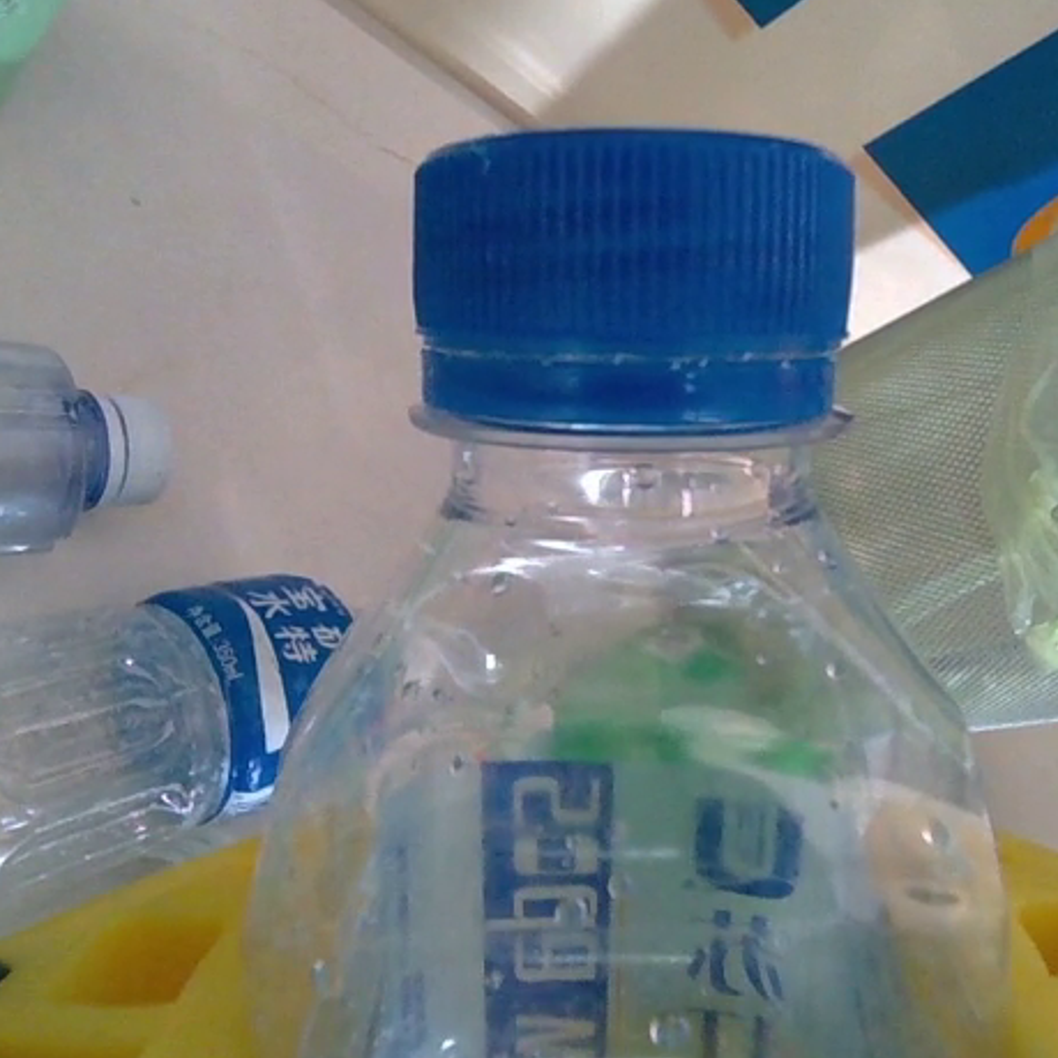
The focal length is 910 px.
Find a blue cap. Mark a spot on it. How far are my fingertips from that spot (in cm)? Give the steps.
Where the fingertips would meet: pixel (622, 861), depth ≈ 9.4 cm
Blue cap: pixel (630, 273), depth ≈ 6.8 cm
Forward = object depth − fingertip depth = 6.8 − 9.4 = -2.6 cm
Right of the fingertips ≈ 0.0 cm
Down from the fingertips ≈ -5.4 cm
Straight-line distance = √(forward² + right² + down²) = √((-2.6)² + 0.0² + (-5.4)²) = 6.0 cm
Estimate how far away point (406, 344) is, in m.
0.398
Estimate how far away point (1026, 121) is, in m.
0.589
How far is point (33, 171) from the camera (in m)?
0.292
